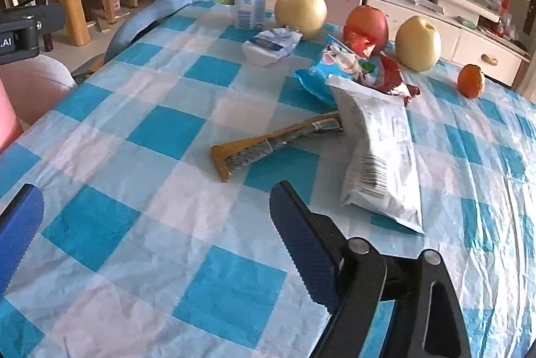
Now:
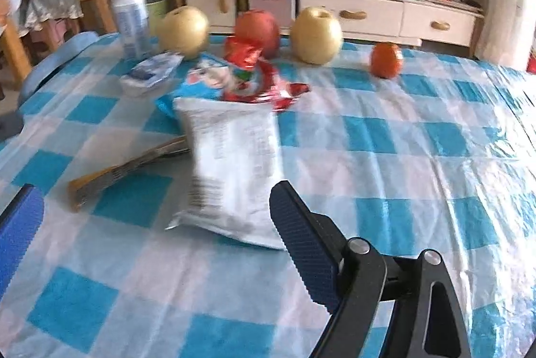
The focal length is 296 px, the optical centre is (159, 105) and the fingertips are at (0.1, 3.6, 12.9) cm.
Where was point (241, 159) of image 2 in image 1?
[393, 144]
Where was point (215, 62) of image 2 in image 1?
[341, 47]
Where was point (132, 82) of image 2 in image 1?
[262, 50]
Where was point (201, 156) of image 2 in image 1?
[371, 136]
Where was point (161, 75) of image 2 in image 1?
[288, 49]
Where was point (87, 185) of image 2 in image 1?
[241, 152]
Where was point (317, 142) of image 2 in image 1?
[429, 142]
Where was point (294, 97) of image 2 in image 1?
[412, 97]
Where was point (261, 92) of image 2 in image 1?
[388, 86]
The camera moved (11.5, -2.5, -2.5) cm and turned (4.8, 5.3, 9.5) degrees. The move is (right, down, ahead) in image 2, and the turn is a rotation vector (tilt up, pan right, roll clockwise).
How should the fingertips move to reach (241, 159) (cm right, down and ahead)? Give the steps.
Same point in image 1: (393, 144)
Lens distortion: too large to triangulate
Depth ≈ 22.7 cm
Right of the camera ≈ 6.6 cm
Down from the camera ≈ 4.3 cm
Offset = (right, down, depth) − fingertips = (6.6, 4.3, 22.7) − (0.1, 3.6, 12.9) = (6.5, 0.7, 9.8) cm
Between the fingers? no
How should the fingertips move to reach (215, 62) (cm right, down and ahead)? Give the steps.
Same point in image 1: (341, 47)
Lens distortion: too large to triangulate
Depth ≈ 36.5 cm
Right of the camera ≈ 7.1 cm
Down from the camera ≈ -5.4 cm
Offset = (right, down, depth) − fingertips = (7.1, -5.4, 36.5) − (0.1, 3.6, 12.9) = (7.0, -9.0, 23.6) cm
Between the fingers? no
